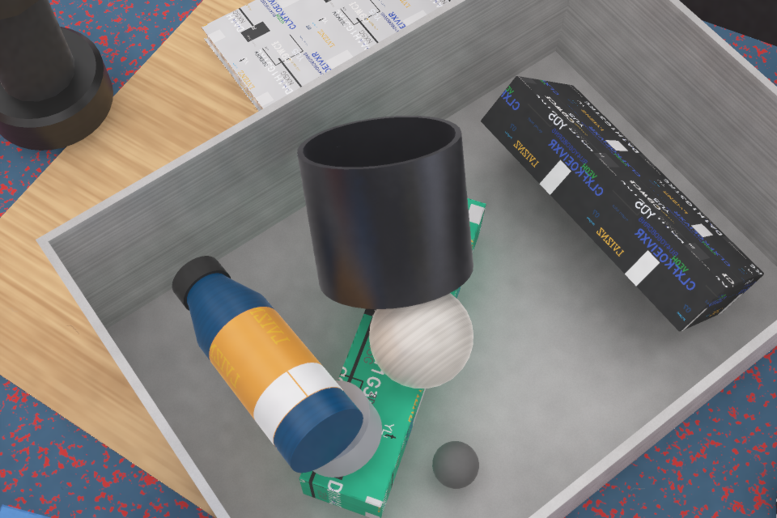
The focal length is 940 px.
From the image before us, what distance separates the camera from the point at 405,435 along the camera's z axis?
517mm

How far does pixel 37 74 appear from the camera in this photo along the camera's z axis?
23.52 inches

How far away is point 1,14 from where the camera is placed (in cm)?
52.8

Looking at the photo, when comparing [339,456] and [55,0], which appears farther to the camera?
[55,0]

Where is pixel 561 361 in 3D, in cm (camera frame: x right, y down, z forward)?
(10.6, 6.3, 57.8)

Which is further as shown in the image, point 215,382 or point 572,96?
point 572,96

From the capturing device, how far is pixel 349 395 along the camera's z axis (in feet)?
1.640

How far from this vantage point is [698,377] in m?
0.575

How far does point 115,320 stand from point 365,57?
0.223 meters

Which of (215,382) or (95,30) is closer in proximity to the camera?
(215,382)

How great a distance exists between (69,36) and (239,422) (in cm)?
29.5

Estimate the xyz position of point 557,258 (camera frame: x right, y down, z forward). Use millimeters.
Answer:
(110, 0, 610)

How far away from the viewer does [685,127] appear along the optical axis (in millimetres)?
609

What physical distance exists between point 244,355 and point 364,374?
86 mm

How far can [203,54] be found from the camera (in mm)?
682

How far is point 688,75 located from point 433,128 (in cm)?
17.7

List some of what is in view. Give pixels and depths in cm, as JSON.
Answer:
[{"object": "bottle", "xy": [267, 367], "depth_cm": 46.5}, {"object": "box", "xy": [622, 201], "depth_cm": 54.0}]

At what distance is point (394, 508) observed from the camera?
53.6cm
